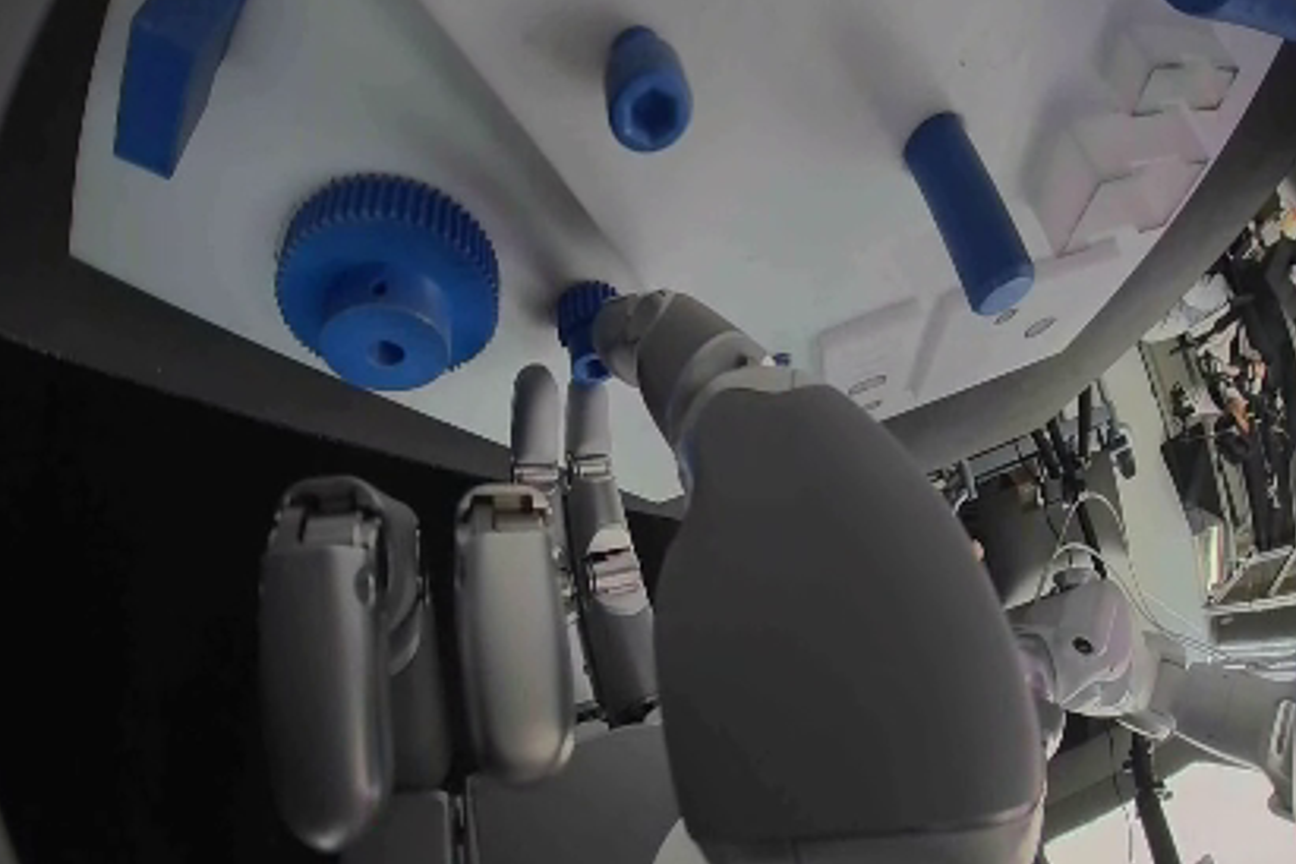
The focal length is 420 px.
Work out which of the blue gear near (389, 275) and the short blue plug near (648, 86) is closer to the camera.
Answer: the short blue plug
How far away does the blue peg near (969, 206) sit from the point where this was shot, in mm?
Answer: approx. 72 millimetres
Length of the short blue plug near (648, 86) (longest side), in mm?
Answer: approx. 17 millimetres
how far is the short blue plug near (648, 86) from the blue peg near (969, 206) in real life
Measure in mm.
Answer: approx. 70 millimetres
